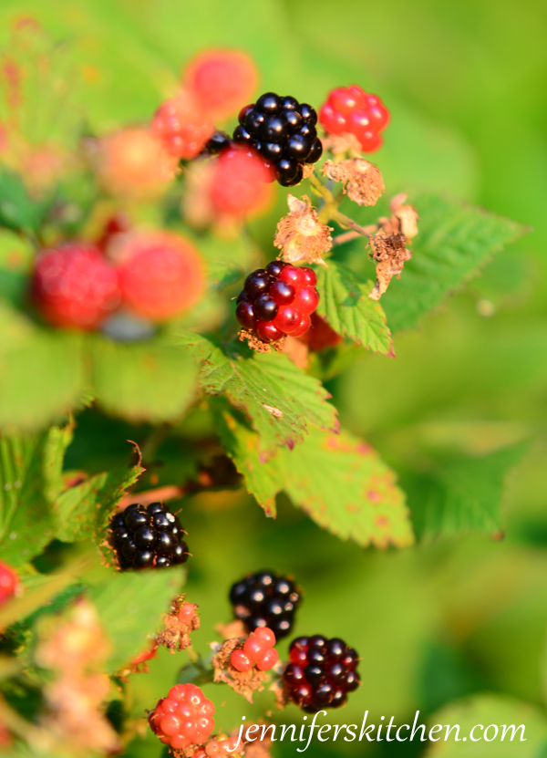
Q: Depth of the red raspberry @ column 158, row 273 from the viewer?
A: 137 mm
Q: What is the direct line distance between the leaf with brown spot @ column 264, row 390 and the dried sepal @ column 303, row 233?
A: 29 mm
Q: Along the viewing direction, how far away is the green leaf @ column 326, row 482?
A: 218 mm
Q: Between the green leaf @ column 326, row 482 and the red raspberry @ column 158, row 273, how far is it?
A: 93 mm
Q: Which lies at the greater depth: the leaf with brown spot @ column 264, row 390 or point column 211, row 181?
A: the leaf with brown spot @ column 264, row 390
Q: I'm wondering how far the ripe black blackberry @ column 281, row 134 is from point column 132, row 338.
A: 55 mm
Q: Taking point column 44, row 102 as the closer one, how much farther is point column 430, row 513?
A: 99 mm
